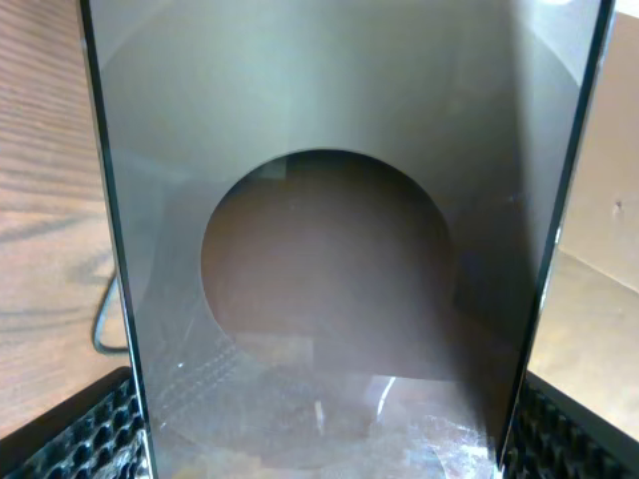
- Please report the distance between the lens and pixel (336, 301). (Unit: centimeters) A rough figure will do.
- 8 cm
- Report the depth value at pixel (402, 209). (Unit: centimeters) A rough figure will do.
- 7 cm
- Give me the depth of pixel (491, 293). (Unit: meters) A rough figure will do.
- 0.08 m
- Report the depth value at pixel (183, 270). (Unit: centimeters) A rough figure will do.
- 8 cm
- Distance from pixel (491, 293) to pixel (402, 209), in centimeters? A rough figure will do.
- 2 cm
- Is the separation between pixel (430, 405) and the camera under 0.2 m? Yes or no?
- yes
